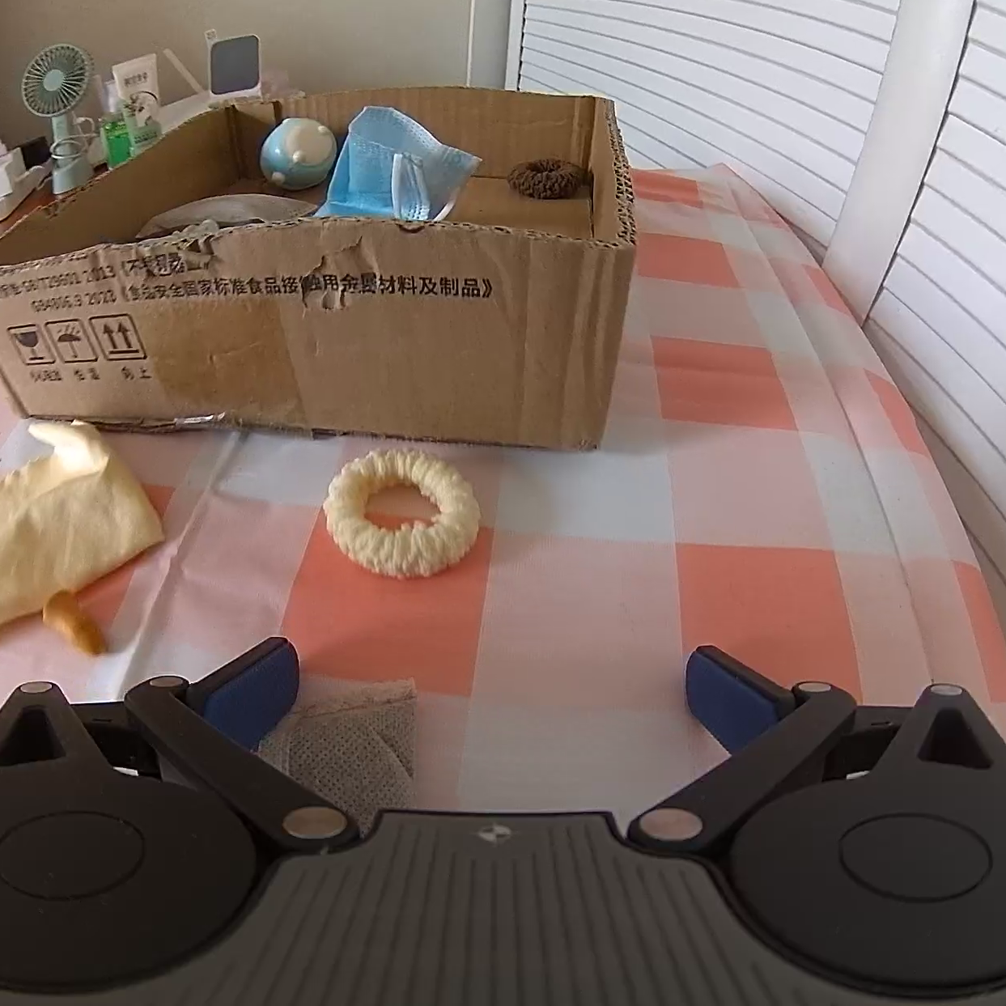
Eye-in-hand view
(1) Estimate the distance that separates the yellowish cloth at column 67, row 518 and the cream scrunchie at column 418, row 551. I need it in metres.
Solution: 0.117 metres.
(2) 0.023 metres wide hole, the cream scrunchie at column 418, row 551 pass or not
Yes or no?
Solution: No.
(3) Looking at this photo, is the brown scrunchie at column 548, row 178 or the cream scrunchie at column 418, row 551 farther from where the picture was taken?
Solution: The brown scrunchie.
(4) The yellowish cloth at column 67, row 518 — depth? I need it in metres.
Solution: 0.158 metres.
